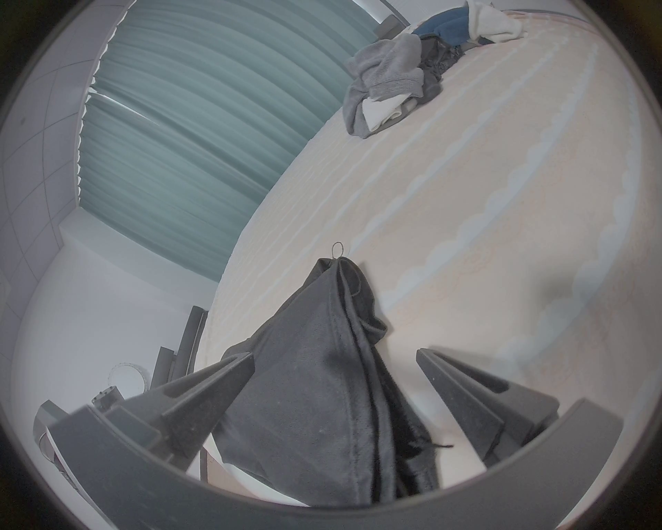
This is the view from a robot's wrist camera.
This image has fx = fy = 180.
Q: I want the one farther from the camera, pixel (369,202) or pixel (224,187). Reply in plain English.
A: Of pixel (369,202) and pixel (224,187), the one farther from the camera is pixel (224,187).
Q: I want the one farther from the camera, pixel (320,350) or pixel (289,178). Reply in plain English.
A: Of pixel (320,350) and pixel (289,178), the one farther from the camera is pixel (289,178).
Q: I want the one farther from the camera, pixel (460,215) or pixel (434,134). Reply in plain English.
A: Of pixel (460,215) and pixel (434,134), the one farther from the camera is pixel (434,134).
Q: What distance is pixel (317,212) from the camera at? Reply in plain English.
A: The z-distance from the camera to pixel (317,212) is 30.7 cm.
